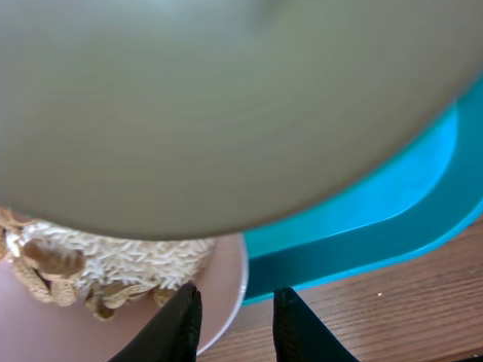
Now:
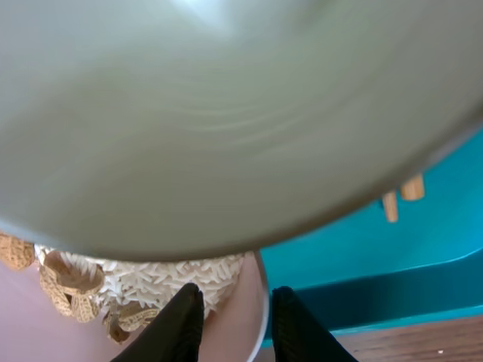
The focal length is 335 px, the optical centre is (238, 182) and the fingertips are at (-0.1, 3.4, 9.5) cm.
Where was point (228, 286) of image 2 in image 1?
[204, 257]
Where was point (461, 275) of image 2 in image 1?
[393, 230]
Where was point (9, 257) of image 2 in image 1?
out of view
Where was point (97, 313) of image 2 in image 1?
[78, 296]
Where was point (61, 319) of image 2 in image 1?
[39, 306]
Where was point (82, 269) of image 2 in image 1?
[62, 256]
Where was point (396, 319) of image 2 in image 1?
[341, 272]
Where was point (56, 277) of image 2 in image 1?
[37, 265]
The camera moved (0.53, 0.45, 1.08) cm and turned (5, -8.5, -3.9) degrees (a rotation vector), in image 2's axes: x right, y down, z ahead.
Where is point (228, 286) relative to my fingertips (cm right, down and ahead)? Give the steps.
Match in image 1: (204, 257)
Lens distortion: small, but the point shifts too little to triangulate reliably
Estimated depth ≈ 11.4 cm
Right of the camera = (x - centre x) × depth / focal length = (228 - 238) × 11.4 / 335 = -0.3 cm
Down from the camera = (y - centre y) × depth / focal length = (286 - 182) × 11.4 / 335 = 3.5 cm
From the fingertips = (right, down, depth) - fingertips = (-0.3, 3.5, 11.4) - (-0.1, 3.4, 9.5) = (-0.2, 0.1, 1.9) cm
Would closing now pinch that exact spot? no
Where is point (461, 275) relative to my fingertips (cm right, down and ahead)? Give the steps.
Match in image 1: (393, 230)
Lens distortion: small
Without the rotation = (393, 230) rotated by (-5, 8.5, 3.9) degrees = (457, 279)
Parallax in x = 457 - 461 = -4 px, too small to triangulate
Estimated depth ≈ 12.7 cm
Right of the camera ≈ 8.6 cm
Down from the camera ≈ 3.6 cm
From the fingertips = (right, down, depth) - fingertips = (8.6, 3.6, 12.7) - (-0.1, 3.4, 9.5) = (8.7, 0.2, 3.2) cm
Would closing now pinch that exact spot? no
